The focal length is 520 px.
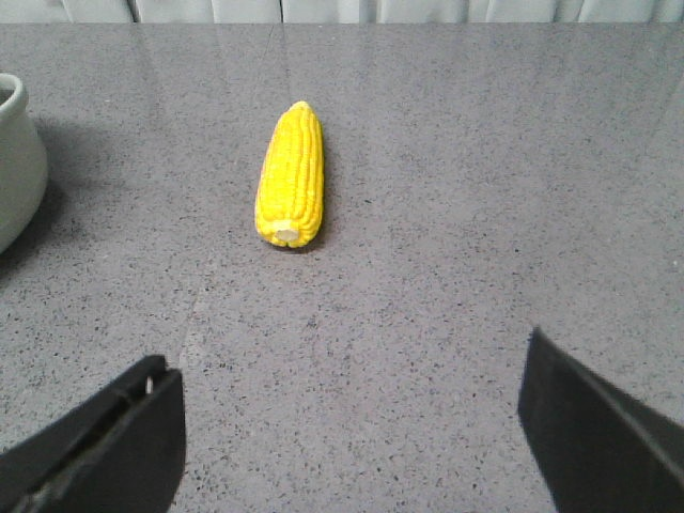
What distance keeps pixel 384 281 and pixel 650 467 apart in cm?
31.6

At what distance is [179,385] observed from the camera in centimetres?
11.6

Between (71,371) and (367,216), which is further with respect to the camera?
(367,216)

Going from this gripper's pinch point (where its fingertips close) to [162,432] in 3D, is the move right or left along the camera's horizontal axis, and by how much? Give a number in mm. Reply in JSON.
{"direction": "left", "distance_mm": 38}

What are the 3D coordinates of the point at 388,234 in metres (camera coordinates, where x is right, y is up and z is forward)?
(0.040, 0.008, 0.421)

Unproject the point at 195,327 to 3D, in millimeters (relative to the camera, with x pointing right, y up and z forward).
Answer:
(-98, -57, 360)

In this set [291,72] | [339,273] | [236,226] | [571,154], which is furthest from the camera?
[291,72]

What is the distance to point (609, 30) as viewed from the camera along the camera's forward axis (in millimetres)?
677

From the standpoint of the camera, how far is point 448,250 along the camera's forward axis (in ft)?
1.335

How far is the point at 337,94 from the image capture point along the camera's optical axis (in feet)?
1.894

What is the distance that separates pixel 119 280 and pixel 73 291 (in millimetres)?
32

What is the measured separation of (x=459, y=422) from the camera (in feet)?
1.015

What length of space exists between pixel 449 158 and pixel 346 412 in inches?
10.62

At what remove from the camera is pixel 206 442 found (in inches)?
11.95

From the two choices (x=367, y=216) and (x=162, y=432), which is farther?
(x=367, y=216)

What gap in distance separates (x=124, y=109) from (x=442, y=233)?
364mm

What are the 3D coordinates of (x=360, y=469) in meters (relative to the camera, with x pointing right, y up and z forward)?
(0.012, -0.124, 0.291)

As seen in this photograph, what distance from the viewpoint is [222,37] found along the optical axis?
0.677 metres

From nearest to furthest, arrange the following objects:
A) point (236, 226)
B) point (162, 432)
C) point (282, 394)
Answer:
point (162, 432), point (282, 394), point (236, 226)

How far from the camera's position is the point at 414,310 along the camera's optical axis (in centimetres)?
36.7

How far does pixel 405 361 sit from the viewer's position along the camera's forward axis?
0.338 m

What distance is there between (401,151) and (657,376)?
27.9 cm

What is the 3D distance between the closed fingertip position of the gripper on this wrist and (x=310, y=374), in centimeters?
22.3

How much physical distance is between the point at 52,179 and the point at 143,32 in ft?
0.998

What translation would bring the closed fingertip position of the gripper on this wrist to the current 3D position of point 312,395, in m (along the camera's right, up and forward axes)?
(-0.019, -0.061, 0.206)

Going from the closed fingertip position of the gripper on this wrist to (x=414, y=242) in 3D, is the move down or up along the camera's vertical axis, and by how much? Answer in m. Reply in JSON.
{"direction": "up", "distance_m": 0.034}

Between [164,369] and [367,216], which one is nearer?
[164,369]
